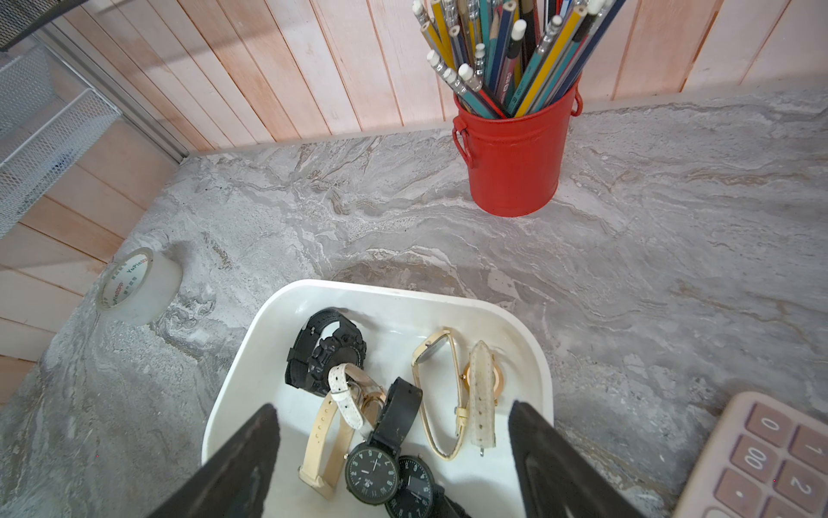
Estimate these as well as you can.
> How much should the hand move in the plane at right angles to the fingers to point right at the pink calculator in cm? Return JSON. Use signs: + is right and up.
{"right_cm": 19.9, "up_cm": -8.8}
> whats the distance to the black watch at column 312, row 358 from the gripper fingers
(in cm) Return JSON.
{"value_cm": 17.0}
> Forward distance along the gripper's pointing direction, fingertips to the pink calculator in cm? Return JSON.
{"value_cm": 4.0}
